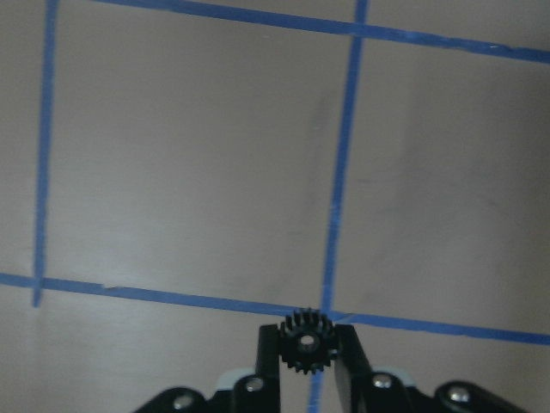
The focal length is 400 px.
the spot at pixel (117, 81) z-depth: 0.320 m
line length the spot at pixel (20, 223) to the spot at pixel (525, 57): 0.437 m
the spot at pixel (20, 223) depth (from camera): 0.333 m
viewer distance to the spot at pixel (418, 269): 0.342 m
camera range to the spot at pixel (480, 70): 0.322 m
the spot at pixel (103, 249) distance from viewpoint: 0.337 m
